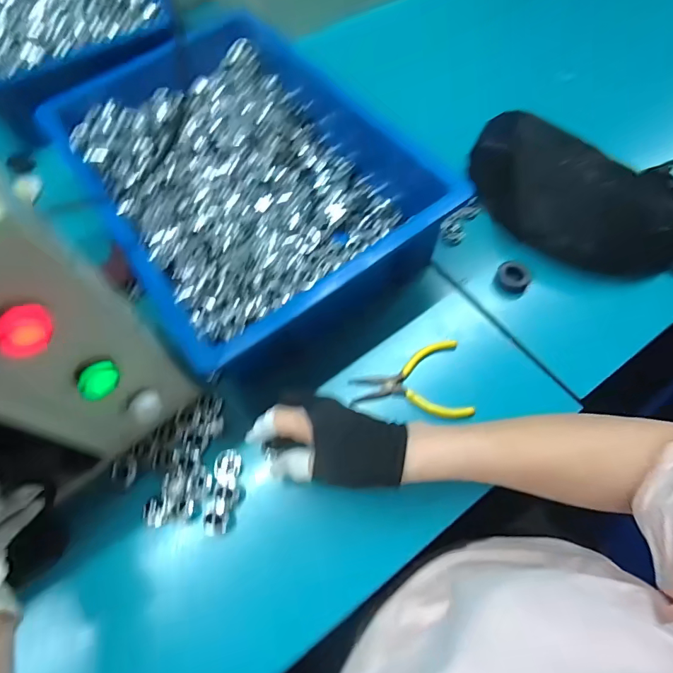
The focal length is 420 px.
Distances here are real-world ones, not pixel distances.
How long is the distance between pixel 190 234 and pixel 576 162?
43.6 centimetres

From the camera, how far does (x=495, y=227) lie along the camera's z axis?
1.741ft

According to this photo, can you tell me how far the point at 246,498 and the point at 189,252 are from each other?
0.273 m

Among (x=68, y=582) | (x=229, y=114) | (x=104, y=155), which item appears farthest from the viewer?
(x=229, y=114)

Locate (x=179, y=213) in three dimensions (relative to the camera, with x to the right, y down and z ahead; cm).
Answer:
(-18.7, -14.7, 50.7)

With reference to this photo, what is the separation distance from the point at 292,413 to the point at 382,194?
31.2cm

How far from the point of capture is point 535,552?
1.335 feet

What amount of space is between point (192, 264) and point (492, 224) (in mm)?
366

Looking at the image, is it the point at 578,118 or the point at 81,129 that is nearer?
the point at 81,129

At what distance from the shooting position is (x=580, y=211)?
468mm

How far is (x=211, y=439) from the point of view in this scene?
1.404ft

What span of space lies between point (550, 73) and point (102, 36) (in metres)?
0.948

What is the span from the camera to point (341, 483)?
0.379 m

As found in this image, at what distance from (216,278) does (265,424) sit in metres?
0.181

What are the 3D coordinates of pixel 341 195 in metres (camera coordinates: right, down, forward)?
(0.007, -0.177, 0.534)

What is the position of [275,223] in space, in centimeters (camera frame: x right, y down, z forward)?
(-7.3, -13.5, 50.6)

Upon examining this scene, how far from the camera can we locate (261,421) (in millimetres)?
376

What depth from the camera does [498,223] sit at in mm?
536

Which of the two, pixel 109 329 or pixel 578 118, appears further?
pixel 578 118

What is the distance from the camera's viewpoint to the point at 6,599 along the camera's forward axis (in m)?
0.330

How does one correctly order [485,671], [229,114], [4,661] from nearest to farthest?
[485,671], [4,661], [229,114]

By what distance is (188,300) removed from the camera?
0.444 metres

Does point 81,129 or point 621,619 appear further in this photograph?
point 81,129
